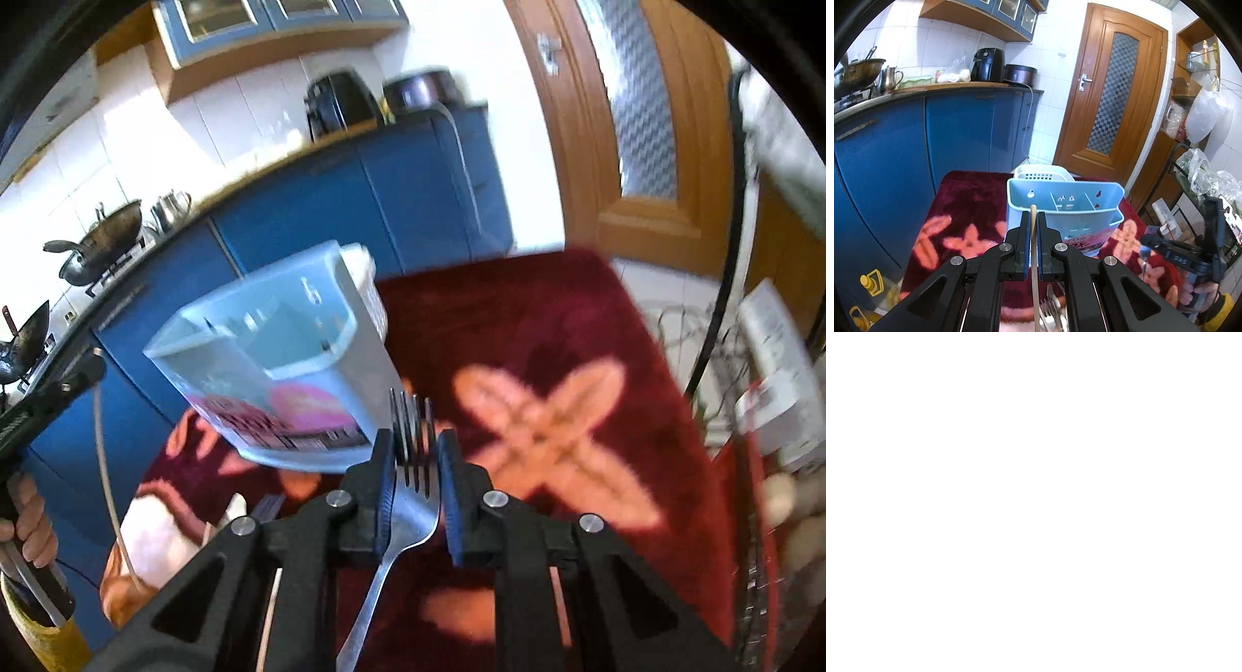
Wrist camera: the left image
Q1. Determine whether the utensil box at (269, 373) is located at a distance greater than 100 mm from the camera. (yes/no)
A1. yes

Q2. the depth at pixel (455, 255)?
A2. approx. 1230 mm

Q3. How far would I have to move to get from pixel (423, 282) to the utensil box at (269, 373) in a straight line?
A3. approx. 270 mm

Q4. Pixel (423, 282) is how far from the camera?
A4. approx. 396 mm

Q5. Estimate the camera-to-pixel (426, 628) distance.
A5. approx. 122 mm

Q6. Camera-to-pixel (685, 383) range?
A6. approx. 693 mm

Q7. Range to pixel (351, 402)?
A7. approx. 181 mm

